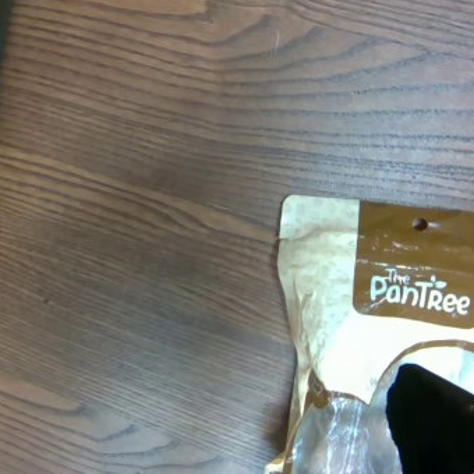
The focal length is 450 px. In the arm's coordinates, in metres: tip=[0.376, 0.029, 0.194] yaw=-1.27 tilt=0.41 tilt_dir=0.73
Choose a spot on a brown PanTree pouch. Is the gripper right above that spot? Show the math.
Brown PanTree pouch: pixel (424, 286)
Where the gripper would land: (226, 251)
Gap right in the picture ≈ 0.110 m
Gap up in the picture ≈ -0.013 m
Picture right, in the arm's axes = (cos(yaw), sin(yaw)) = (cos(-1.27), sin(-1.27)) = (0.296, -0.955)
Picture up, in the arm's axes = (-sin(yaw), cos(yaw)) = (0.955, 0.296)
Move = gap right × picture right + gap up × picture up = 0.110 × (0.296, -0.955) + (-0.013) × (0.955, 0.296) = (0.020, -0.109) m
New position = tip + move = (0.376, 0.029) + (0.020, -0.109) = (0.396, -0.080) m
Distance to move = √(0.020² + (-0.109)²) = 0.111 m
Lined up (within 0.02 m)? 0.111 ≥ 0.02, so no
